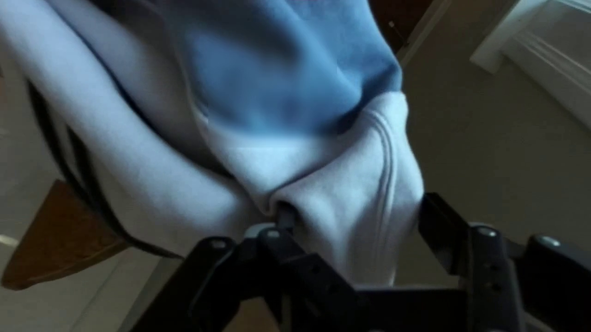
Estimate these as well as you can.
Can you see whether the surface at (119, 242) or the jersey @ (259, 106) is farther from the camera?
The surface at (119, 242).

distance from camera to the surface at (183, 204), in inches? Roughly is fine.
~6 in.

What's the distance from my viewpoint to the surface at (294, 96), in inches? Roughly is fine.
~6 in.

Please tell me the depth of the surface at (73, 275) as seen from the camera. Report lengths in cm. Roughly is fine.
~87 cm.

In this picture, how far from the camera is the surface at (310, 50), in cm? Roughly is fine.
~15 cm.

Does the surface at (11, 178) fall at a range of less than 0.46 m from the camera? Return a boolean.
False

